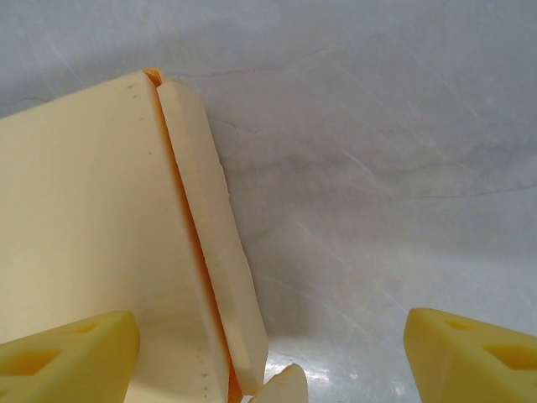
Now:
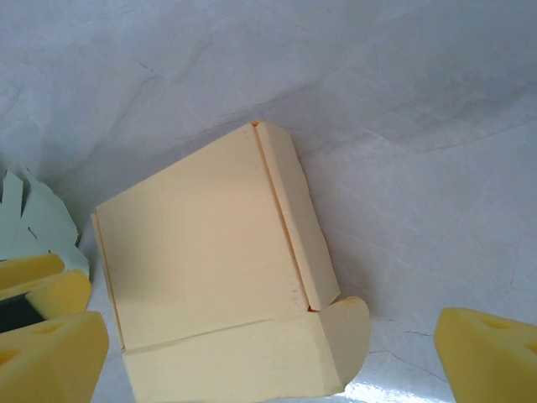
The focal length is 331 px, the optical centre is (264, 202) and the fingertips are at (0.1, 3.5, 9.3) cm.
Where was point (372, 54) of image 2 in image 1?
[371, 46]
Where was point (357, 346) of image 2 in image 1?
out of view
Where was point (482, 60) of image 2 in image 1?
[505, 93]
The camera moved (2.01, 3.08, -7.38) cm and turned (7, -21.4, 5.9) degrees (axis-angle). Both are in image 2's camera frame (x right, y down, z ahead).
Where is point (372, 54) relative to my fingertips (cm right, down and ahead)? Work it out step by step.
Same point in image 1: (371, 46)
Lens distortion: small
With the camera's turn undone = (371, 46) rotated by (-7, 21.4, -5.9) degrees = (504, 48)
Shift in x = 504 - 372 = 132 px
Pixels from centre = 504 - 264 = 240 px
Depth = (focal length × move right - pixels from centre × move ahead) / shift = (331 × 2.01 - 240 × (-7.38)) / 132 = (665.31 - (-1771.2)) / 132 = 2436.51 / 132 = 18.5 cm
Right of the camera = (x - centre x) × depth / focal length = (372 - 264) × 18.5 / 331 = 6.0 cm
Down from the camera = (y - centre y) × depth / focal length = (54 - 202) × 18.5 / 331 = -8.3 cm
From the fingertips = (right, down, depth) - fingertips = (6.0, -8.3, 18.5) - (0.1, 3.5, 9.3) = (5.9, -11.8, 9.2) cm
Between the fingers? no
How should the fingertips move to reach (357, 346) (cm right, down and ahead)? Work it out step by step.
Same point in image 1: out of view, so can't triangulate
Depth ≈ 17.0 cm
Right of the camera = (x - centre x) × depth / focal length = (357 - 264) × 17.0 / 331 = 4.8 cm
Down from the camera = (y - centre y) × depth / focal length = (346 - 202) × 17.0 / 331 = 7.4 cm
From the fingertips = (right, down, depth) - fingertips = (4.8, 7.4, 17.0) - (0.1, 3.5, 9.3) = (4.7, 3.9, 7.7) cm
Between the fingers? no
